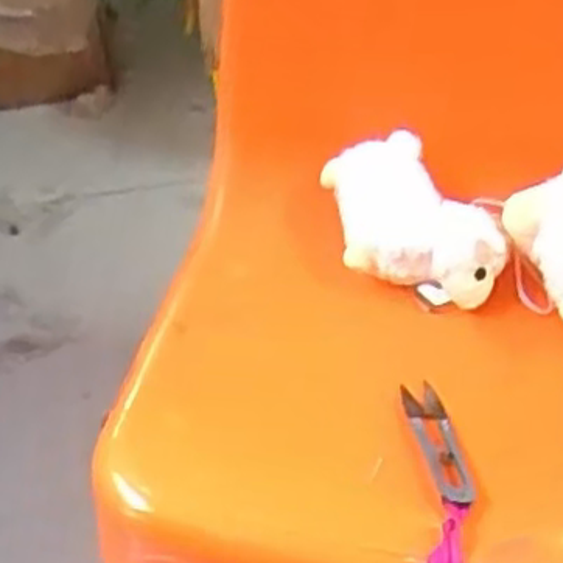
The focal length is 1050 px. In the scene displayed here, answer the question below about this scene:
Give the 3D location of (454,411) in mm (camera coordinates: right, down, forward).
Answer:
(99, 74, 591)

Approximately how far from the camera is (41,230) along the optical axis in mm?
1182

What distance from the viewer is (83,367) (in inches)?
39.41

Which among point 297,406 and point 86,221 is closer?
point 297,406

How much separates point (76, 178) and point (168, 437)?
2.367 ft

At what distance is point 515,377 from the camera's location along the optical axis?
0.601 meters

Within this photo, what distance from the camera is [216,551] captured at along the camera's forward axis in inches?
20.69

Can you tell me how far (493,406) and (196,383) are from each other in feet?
0.551

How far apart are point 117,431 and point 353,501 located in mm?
138

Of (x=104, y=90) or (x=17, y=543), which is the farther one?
(x=104, y=90)

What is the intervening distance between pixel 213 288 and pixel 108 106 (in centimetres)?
72.2

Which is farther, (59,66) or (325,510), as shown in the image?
(59,66)

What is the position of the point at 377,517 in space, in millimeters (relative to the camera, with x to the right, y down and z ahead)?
(48, 119, 524)

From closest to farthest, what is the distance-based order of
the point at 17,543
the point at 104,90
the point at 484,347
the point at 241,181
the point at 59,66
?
the point at 484,347 → the point at 241,181 → the point at 17,543 → the point at 59,66 → the point at 104,90

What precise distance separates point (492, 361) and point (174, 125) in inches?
28.77

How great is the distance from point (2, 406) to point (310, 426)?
49.9 cm

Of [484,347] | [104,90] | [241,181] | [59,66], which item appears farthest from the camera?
[104,90]

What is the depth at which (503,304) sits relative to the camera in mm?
647

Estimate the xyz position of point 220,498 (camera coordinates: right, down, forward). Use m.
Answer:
(-0.032, 0.112, 0.540)

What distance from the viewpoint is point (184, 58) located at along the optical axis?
4.210ft

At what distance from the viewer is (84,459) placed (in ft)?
3.083

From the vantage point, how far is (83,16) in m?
1.204

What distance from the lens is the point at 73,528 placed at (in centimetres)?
90.7
